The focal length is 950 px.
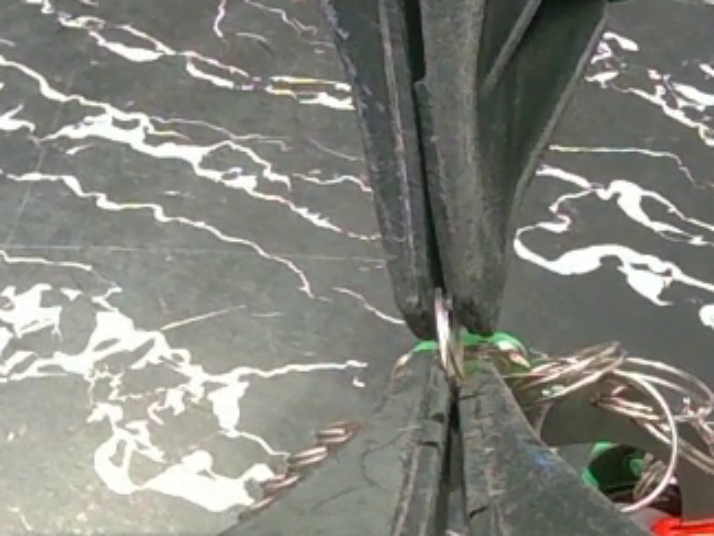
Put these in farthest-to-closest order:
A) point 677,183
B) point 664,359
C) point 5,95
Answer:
point 5,95, point 677,183, point 664,359

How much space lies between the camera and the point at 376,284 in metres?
0.356

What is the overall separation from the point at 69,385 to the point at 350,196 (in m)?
0.131

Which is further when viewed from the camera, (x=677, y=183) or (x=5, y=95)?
(x=5, y=95)

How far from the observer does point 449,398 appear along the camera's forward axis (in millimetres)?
129

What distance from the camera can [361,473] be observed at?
95 millimetres

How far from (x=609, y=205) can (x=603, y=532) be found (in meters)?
0.324

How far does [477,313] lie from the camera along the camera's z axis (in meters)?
0.146

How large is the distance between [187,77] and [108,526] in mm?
226

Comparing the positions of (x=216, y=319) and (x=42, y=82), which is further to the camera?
(x=42, y=82)

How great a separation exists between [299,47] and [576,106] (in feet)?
0.447

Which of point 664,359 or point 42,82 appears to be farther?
point 42,82

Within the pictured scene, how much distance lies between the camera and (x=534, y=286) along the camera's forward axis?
1.161 feet

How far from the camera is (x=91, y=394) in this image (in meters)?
0.322

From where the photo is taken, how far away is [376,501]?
0.087 meters

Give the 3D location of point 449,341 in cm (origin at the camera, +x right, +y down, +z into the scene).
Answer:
(1.5, 1.1, 14.5)

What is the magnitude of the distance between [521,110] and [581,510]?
0.327ft

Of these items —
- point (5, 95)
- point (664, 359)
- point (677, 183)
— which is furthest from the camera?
point (5, 95)

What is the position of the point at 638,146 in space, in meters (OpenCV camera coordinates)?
(0.127, -0.054, 0.413)

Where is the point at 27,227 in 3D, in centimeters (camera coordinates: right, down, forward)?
(-12.3, -1.5, 37.7)

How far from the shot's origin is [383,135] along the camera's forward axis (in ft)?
0.477

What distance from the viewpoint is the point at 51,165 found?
402mm

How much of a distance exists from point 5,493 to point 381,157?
20.3 cm
